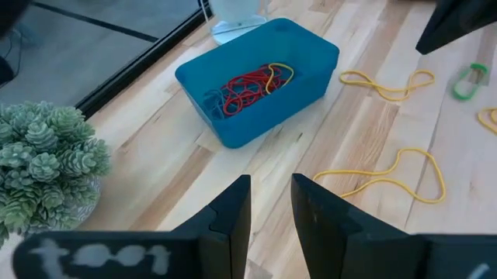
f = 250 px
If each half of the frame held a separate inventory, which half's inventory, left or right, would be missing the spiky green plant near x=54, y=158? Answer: Right.
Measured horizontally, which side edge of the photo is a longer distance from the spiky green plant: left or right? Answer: Right.
